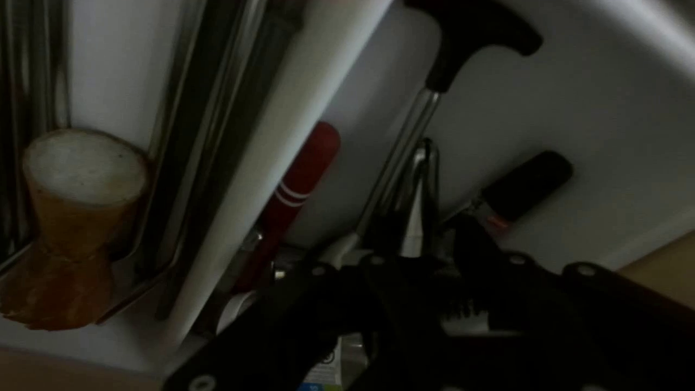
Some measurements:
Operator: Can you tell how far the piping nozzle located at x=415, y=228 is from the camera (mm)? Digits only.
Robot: 158
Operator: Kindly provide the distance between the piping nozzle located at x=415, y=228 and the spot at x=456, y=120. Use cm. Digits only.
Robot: 4.4
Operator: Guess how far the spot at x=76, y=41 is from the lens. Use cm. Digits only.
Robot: 13.3
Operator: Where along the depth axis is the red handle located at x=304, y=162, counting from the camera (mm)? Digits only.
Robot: 151
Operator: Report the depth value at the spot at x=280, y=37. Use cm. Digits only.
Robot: 12.9
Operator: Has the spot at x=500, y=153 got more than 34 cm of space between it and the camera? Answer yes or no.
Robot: No
